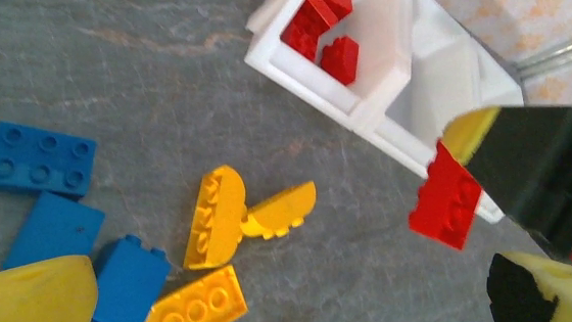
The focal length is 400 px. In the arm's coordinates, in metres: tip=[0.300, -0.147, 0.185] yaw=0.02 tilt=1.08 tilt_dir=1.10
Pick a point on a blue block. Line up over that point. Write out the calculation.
Blue block: at (29, 159)
Going straight down, the gripper lands at: (81, 298)
Gap right in the picture ≈ -0.043 m
Gap up in the picture ≈ 0.063 m
Picture right, in the arm's axes = (cos(yaw), sin(yaw)) = (cos(0.02), sin(0.02)) = (1.000, 0.020)
Picture up, in the arm's axes = (-sin(yaw), cos(yaw)) = (-0.020, 1.000)
Move = gap right × picture right + gap up × picture up = -0.043 × (1.000, 0.020) + 0.063 × (-0.020, 1.000) = (-0.044, 0.062) m
New position = tip + move = (0.300, -0.147) + (-0.044, 0.062) = (0.256, -0.085) m
Distance to move = √((-0.044)² + 0.062²) = 0.076 m
Lined up to begin with (within 0.02 m)? 0.076 ≥ 0.02, so no
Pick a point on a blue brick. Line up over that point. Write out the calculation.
Blue brick: at (60, 227)
Going straight down, the gripper lands at: (81, 298)
Gap right in the picture ≈ -0.023 m
Gap up in the picture ≈ 0.029 m
Picture right, in the arm's axes = (cos(yaw), sin(yaw)) = (cos(0.02), sin(0.02)) = (1.000, 0.020)
Picture up, in the arm's axes = (-sin(yaw), cos(yaw)) = (-0.020, 1.000)
Move = gap right × picture right + gap up × picture up = -0.023 × (1.000, 0.020) + 0.029 × (-0.020, 1.000) = (-0.024, 0.029) m
New position = tip + move = (0.300, -0.147) + (-0.024, 0.029) = (0.276, -0.118) m
Distance to move = √((-0.024)² + 0.029²) = 0.038 m
Lined up to begin with (within 0.02 m)? 0.038 ≥ 0.02, so no
